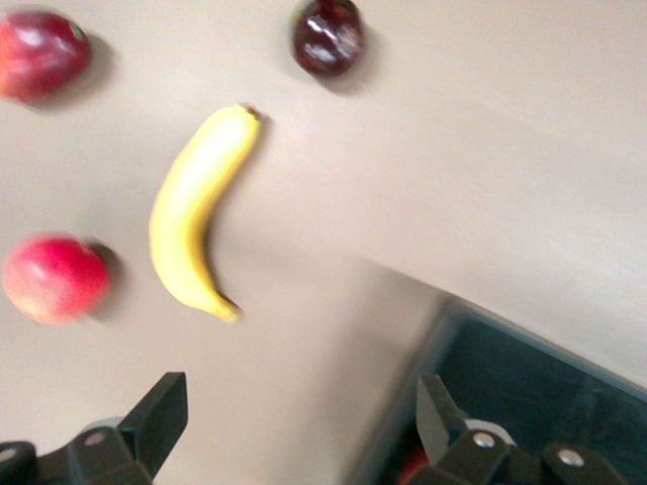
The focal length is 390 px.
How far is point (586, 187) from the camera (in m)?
0.308
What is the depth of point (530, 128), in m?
0.311
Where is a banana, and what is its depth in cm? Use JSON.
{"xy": [203, 171], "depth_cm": 32.8}
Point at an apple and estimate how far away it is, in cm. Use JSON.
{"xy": [55, 278], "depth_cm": 33.8}
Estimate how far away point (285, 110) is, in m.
0.347
